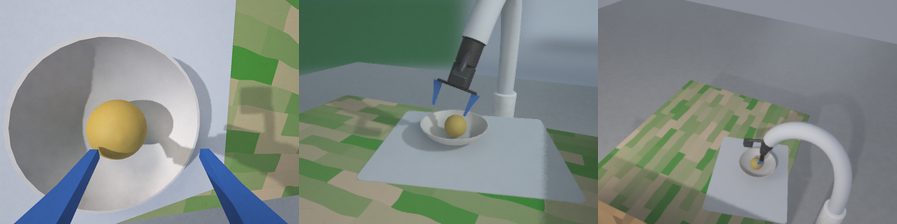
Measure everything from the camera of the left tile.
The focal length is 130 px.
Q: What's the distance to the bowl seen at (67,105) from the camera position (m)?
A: It's 0.132 m away.
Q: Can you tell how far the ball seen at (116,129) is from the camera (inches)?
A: Approximately 3.9 in.
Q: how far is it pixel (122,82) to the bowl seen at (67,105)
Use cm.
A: 6.0 cm or so.
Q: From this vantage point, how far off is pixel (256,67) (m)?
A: I'd say 0.211 m.
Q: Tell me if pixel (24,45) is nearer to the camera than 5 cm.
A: no
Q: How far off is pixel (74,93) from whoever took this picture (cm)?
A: Roughly 13.1 cm.
